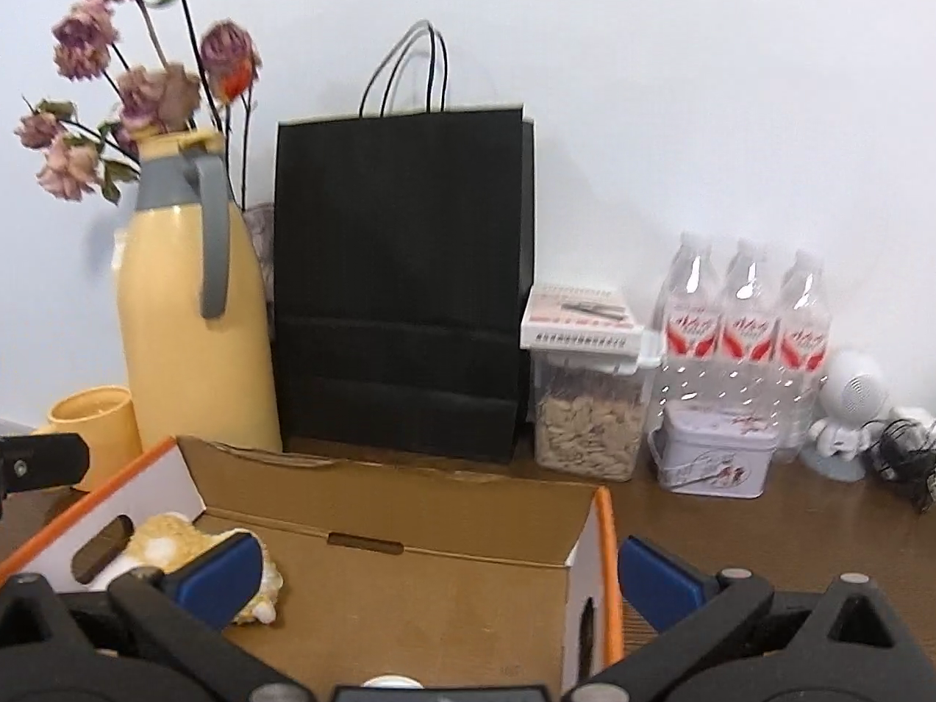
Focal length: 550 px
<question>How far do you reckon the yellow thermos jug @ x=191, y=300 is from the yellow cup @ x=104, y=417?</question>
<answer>approximately 15.1 centimeters</answer>
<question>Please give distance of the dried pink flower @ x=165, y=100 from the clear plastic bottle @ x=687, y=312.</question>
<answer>approximately 54.1 centimeters</answer>
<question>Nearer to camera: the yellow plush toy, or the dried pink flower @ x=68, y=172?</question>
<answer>the yellow plush toy</answer>
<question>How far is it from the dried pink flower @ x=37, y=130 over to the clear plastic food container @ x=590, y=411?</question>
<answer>approximately 71.6 centimeters</answer>
